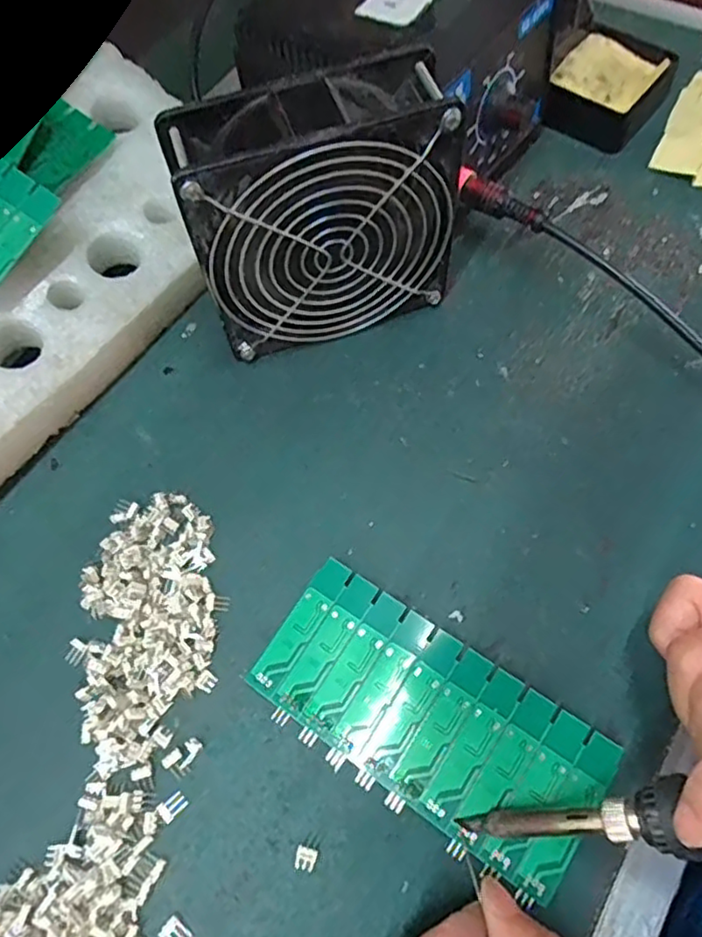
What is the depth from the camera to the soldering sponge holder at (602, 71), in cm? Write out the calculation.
Opposite edges: (632, 36), (583, 143)
Actual size across the line of sight ≈ 7.4 cm
Apparent size = √((632 − 583)² + (143 − 36)²) = 118 px
Focal length ≈ 640 px
Distance = focal length × actual size / apparent size = 640 × 7.4 / 118 = 40.1 cm
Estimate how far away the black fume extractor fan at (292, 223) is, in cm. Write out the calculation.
Opposite edges: (177, 204), (465, 128)
Actual size across the line of sight ≈ 14.0 cm
Apparent size = √((465 − 177)² + (204 − 128)²) = 298 px
Distance = focal length × actual size / apparent size = 640 × 14.0 / 298 = 30.1 cm
